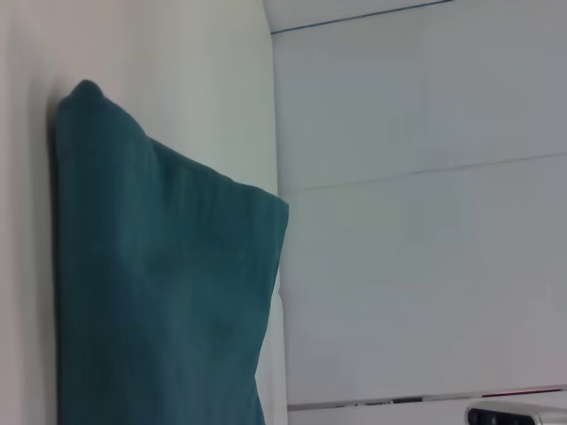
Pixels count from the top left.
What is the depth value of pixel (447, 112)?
Pixel (447, 112) sits about 0.973 m away.
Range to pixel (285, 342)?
Pixel (285, 342) sits about 0.864 m away.
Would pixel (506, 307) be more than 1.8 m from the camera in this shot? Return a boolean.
false
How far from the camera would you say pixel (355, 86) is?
Pixel (355, 86) sits about 1.041 m away.
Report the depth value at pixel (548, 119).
Close to 0.926 m.
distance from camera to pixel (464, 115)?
Approximately 0.964 m.
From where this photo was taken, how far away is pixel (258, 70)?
About 0.913 m.
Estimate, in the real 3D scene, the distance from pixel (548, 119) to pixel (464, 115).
approx 0.135 m
